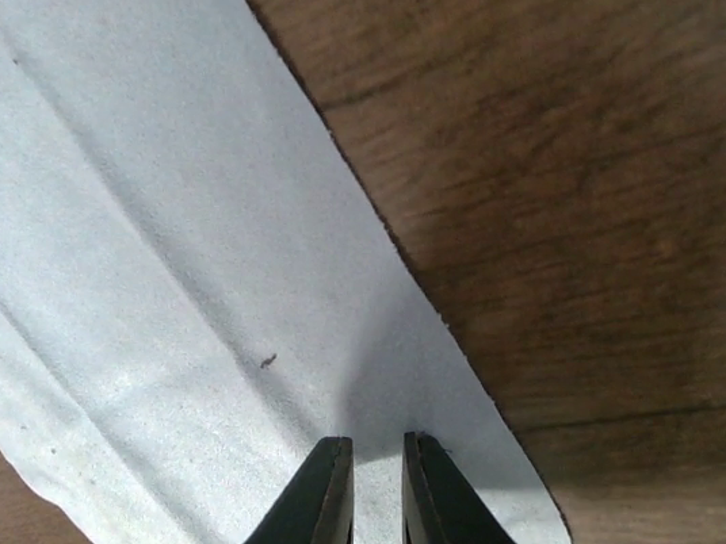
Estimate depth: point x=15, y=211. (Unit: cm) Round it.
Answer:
10 cm from the camera.
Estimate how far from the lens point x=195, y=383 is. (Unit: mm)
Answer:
It's about 109 mm away.
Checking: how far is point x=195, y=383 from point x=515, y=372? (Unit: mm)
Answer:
Roughly 64 mm in a straight line.
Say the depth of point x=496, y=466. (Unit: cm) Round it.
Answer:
About 9 cm.
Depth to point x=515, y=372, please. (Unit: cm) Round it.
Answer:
The camera is 8 cm from point x=515, y=372.
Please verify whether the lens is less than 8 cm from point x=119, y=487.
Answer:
no
